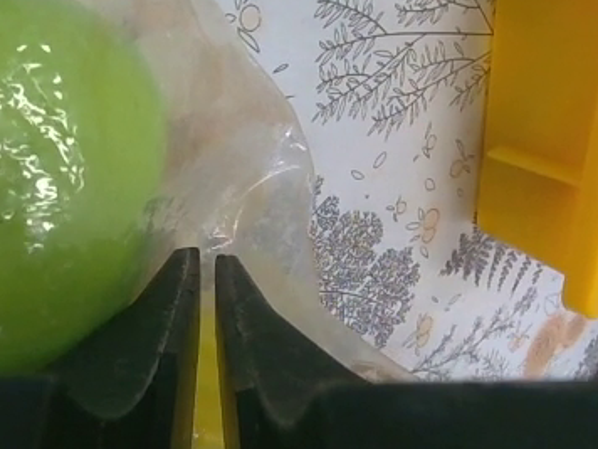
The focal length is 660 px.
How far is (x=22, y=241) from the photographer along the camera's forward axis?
0.269 feet

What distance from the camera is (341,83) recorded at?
0.220 metres

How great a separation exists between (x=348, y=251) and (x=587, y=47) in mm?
108

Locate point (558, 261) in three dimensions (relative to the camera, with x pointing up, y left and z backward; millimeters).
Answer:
(-15, -104, -283)

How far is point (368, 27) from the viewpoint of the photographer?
8.61 inches

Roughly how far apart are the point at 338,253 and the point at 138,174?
0.532ft

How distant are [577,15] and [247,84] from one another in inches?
4.77

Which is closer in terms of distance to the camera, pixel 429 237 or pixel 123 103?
pixel 123 103

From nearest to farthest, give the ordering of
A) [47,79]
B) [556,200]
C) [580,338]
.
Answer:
[47,79], [556,200], [580,338]

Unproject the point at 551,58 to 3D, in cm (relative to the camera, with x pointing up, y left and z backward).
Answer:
(6.0, -9.1, -24.7)

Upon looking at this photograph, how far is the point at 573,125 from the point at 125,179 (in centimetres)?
20.0

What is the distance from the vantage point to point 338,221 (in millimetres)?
247

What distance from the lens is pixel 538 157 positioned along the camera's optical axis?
269 mm

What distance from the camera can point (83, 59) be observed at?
0.088 meters

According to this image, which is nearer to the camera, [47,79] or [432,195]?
[47,79]

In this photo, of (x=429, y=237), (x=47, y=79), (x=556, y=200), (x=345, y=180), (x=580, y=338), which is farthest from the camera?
(x=580, y=338)

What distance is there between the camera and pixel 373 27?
0.221 metres

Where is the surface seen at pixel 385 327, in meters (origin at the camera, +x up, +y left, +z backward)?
(-0.045, -0.037, -0.299)

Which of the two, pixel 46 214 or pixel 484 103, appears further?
pixel 484 103

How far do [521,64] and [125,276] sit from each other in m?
0.207

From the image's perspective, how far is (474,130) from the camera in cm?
28.8

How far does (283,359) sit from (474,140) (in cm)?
22.4

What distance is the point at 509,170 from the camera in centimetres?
28.4
